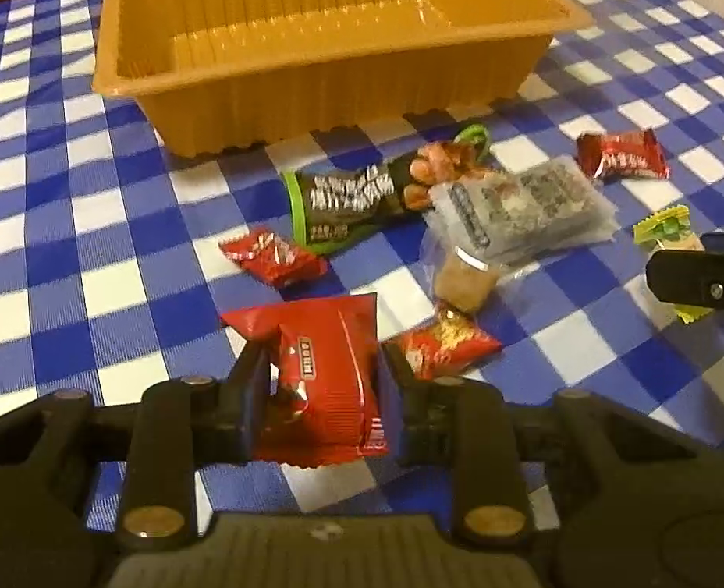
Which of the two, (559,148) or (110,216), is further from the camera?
(559,148)

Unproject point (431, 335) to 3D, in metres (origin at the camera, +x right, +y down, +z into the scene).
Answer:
(0.026, 0.016, 0.214)

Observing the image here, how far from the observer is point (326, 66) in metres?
0.270

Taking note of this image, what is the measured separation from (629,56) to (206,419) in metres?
0.424

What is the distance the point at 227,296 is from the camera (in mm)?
244

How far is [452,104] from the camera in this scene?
332 mm

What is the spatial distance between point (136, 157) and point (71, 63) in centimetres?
15.0

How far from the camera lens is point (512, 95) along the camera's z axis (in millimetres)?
343

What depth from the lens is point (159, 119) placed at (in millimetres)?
270

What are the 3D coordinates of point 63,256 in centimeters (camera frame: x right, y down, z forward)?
(-14.3, -1.5, 25.4)

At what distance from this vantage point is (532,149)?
12.21 inches

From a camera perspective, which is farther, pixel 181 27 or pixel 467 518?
pixel 181 27

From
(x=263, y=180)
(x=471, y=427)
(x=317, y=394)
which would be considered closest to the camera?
(x=471, y=427)

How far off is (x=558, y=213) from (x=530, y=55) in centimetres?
12.0

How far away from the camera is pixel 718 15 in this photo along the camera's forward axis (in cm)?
45.7

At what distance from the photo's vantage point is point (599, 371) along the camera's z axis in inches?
8.64

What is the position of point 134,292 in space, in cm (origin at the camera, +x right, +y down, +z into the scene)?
(-10.0, 0.1, 24.3)

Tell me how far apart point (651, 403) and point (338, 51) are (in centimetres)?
20.8

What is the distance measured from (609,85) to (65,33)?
43.3 cm

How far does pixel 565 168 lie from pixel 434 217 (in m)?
0.074

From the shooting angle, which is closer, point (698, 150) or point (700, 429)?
point (700, 429)

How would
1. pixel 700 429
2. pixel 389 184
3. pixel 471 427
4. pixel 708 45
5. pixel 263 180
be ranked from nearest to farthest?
pixel 471 427 → pixel 700 429 → pixel 389 184 → pixel 263 180 → pixel 708 45

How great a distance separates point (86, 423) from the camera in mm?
86
